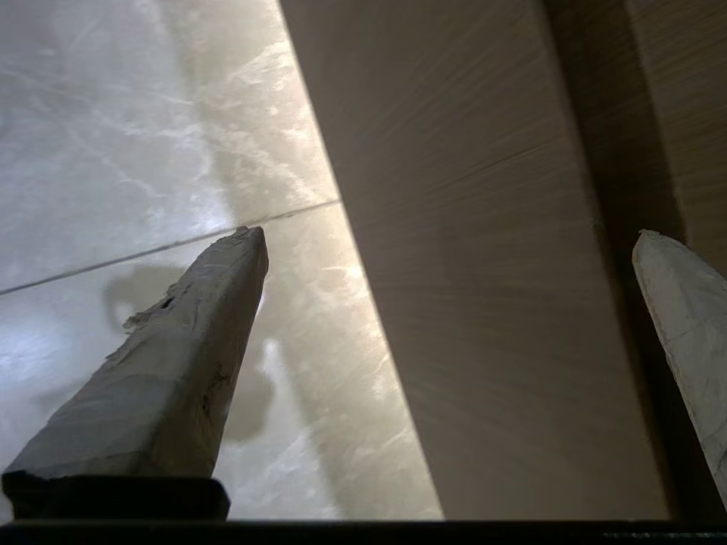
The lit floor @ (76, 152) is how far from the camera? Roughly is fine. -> 21 inches
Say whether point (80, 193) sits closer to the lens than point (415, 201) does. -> no
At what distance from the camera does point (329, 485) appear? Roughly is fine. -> 23 inches
